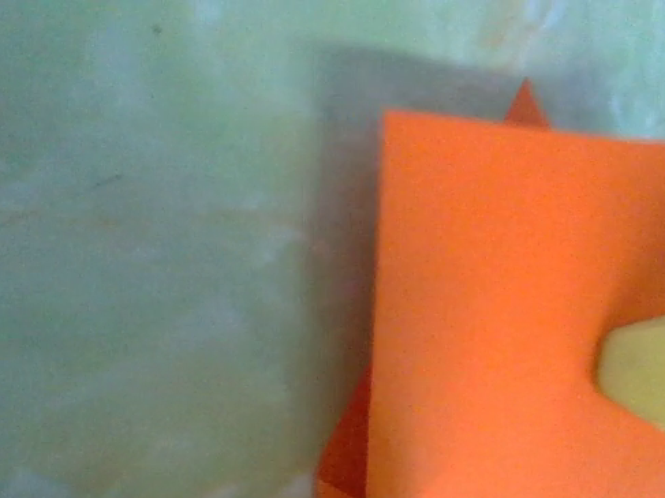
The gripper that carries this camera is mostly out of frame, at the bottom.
> Shift the hand to face the paper near <529, 242>: how much over and up or down?
right: 22 mm, up: 35 mm
> Along the approach direction, how far must the gripper still advance to reach the paper near <529, 242>?
34 mm
